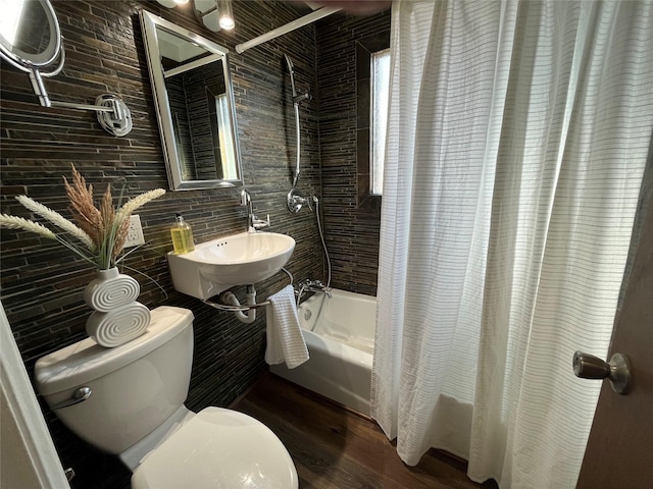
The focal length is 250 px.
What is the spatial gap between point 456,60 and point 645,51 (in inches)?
17.0

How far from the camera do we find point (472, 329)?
1028mm

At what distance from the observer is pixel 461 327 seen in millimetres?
1042

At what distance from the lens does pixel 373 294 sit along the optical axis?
207cm

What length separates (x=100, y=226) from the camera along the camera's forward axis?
0.75 meters

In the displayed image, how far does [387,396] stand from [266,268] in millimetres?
864

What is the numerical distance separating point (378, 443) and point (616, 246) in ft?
4.22

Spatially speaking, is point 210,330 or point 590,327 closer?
point 590,327

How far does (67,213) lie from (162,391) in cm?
69

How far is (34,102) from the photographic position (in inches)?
29.3

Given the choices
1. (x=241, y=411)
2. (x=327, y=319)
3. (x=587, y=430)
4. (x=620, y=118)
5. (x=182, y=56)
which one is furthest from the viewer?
(x=327, y=319)

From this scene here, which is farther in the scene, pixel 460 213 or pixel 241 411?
pixel 241 411

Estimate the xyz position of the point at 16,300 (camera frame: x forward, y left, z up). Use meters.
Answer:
(0.74, 0.92, -0.16)

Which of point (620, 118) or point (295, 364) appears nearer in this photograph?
point (620, 118)

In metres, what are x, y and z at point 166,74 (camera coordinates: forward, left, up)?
(1.05, 0.67, 0.71)

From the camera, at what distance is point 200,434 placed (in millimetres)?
871

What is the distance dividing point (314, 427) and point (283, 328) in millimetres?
574

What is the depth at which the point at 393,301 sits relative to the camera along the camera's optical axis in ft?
3.66

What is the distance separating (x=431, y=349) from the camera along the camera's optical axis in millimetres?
987

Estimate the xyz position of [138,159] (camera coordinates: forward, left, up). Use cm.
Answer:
(98, 74, 33)

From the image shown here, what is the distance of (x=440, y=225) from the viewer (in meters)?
0.92

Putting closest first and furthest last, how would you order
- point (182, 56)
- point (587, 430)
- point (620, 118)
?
1. point (620, 118)
2. point (587, 430)
3. point (182, 56)

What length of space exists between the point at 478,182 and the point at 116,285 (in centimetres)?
122
